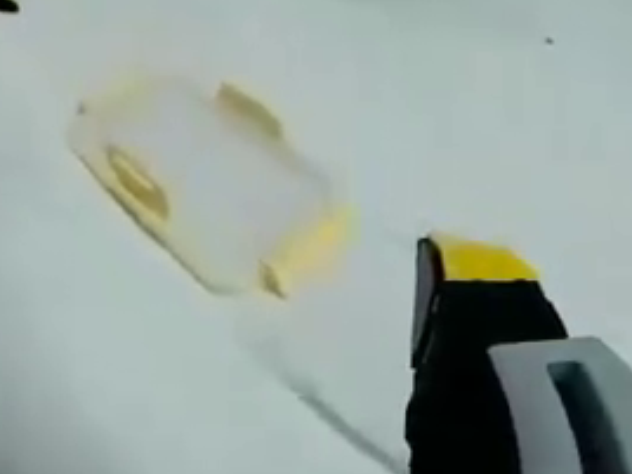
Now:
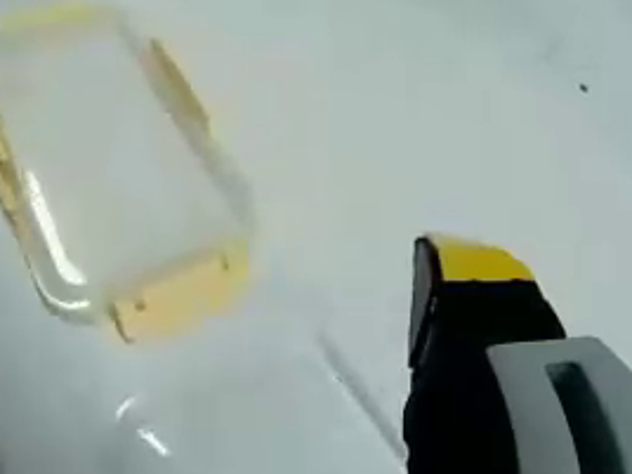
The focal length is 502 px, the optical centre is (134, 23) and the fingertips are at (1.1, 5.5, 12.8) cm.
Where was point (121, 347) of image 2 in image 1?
[277, 303]
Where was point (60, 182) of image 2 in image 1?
[192, 199]
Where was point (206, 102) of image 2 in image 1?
[278, 116]
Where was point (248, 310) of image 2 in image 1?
[359, 258]
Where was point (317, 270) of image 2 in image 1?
[396, 218]
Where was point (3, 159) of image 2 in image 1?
[147, 190]
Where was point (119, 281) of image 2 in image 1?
[259, 260]
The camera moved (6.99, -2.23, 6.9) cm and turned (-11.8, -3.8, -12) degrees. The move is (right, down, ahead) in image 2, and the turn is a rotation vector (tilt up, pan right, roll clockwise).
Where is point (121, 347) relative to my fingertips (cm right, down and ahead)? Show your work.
In image 1: (277, 303)
Lens distortion: significant, but it mostly cancels in the depth
With the camera's turn undone = (277, 303) rotated by (11.8, 3.8, 12) degrees = (252, 208)
Parallax in y = 208 - 347 = -139 px
Pixels from centre = 208 - 23 = 185 px
Depth = (focal length * move down - pixels from centre * move ahead) / parallax = (502 * (-2.23) - 185 * 6.9) / (-139) = (-1119.46 - 1276.5) / (-139) = -2395.96 / (-139) = 17.2 cm
Right of the camera ≈ -0.5 cm
Down from the camera ≈ 13.1 cm
Offset = (right, down, depth) - fingertips = (-0.5, 13.1, 17.2) - (1.1, 5.5, 12.8) = (-1.6, 7.6, 4.4) cm
Would closing now pinch that exact spot? no
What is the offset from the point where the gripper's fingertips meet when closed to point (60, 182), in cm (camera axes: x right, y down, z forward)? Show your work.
In image 1: (192, 199)
Lens distortion: small
With the camera's turn undone = (192, 199) rotated by (11.8, 3.8, 12) degrees = (196, 102)
Parallax in x = 196 - 60 = 136 px
Pixels from centre = 196 - 134 = 62 px
Depth = (focal length * move right - pixels from centre * move ahead) / parallax = (502 * 6.99 - 62 * 6.9) / 136 = (3508.98 - 427.8) / 136 = 3081.18 / 136 = 22.7 cm
Right of the camera ≈ -3.5 cm
Down from the camera ≈ 7.5 cm
Offset = (right, down, depth) - fingertips = (-3.5, 7.5, 22.7) - (1.1, 5.5, 12.8) = (-4.6, 2.0, 9.9) cm
Would closing now pinch that exact spot? no
